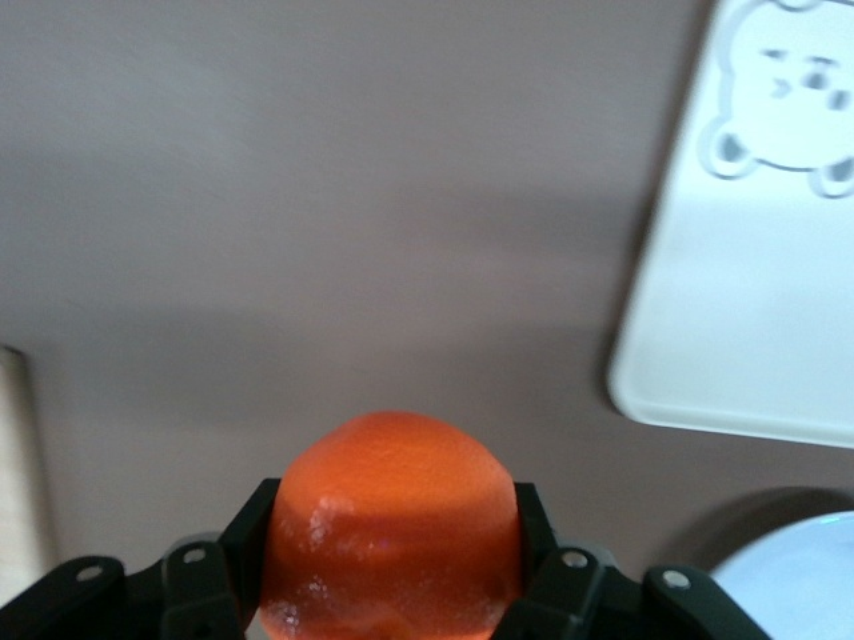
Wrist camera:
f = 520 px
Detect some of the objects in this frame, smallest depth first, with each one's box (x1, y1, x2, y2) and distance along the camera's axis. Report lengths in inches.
- white tray: [610, 0, 854, 447], 12.7 in
- white plate: [713, 512, 854, 640], 14.9 in

